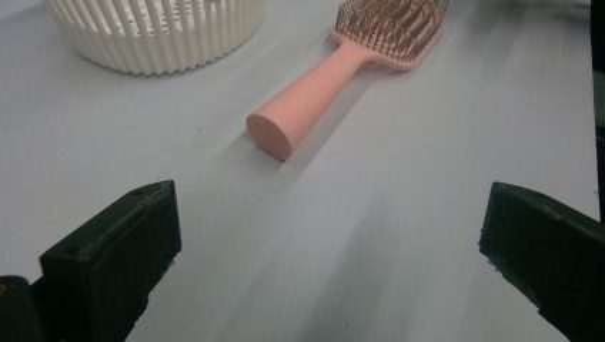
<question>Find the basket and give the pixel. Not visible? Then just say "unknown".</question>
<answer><153, 33></answer>
